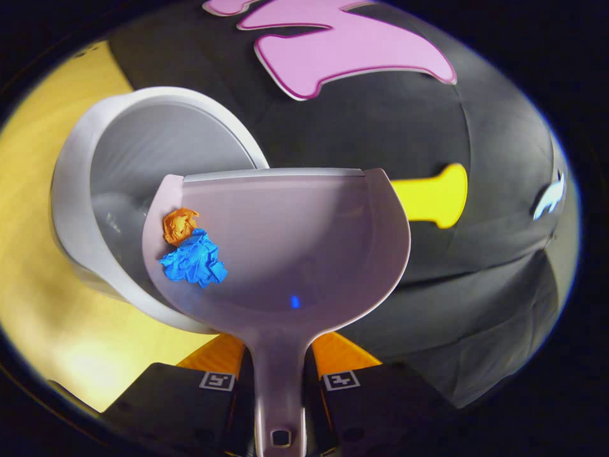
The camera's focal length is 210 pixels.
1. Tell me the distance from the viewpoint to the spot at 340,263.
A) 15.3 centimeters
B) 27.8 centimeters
A
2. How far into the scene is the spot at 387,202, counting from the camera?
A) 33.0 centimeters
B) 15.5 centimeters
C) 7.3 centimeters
B
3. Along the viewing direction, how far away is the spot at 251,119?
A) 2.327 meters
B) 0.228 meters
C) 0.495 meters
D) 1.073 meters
B
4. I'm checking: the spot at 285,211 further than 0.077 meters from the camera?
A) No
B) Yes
B
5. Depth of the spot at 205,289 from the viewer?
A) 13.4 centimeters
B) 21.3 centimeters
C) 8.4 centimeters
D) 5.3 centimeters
A
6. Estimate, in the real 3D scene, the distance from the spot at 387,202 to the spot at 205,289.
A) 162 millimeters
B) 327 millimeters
A
